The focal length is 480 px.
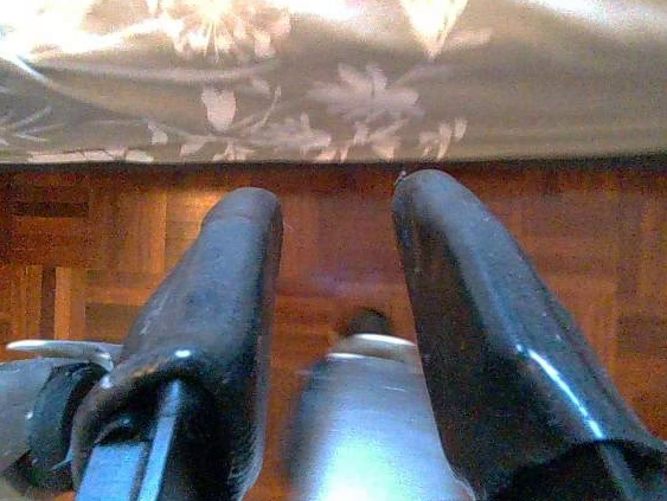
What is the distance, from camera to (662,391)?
0.656 m

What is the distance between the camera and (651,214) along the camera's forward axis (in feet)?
2.124

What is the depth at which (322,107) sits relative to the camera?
386mm

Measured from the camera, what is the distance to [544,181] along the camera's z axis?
0.656 m

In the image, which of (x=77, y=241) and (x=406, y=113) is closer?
(x=406, y=113)

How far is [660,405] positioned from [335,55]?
0.665 m

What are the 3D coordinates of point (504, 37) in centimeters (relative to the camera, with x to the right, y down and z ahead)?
(10.5, -13.2, 28.6)

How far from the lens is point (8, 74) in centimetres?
31.9

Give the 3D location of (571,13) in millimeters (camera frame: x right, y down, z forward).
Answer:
(138, -138, 269)

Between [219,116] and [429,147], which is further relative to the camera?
[429,147]

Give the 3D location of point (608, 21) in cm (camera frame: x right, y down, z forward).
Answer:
(16.1, -13.4, 27.1)

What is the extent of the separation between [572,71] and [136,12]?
11.34 inches

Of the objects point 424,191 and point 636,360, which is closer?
point 424,191

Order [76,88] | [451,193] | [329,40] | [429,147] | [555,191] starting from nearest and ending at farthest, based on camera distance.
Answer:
[451,193] → [329,40] → [76,88] → [429,147] → [555,191]

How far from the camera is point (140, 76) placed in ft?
1.075

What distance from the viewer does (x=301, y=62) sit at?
12.52 inches

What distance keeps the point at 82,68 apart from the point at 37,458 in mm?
261

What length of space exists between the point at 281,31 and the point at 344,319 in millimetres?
467

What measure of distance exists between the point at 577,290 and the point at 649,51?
0.440 metres

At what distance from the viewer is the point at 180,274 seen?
0.064 m

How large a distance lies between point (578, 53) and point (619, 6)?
0.120 feet

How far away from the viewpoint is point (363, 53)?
307 mm

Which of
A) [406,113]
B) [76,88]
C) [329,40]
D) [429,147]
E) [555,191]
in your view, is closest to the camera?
[329,40]
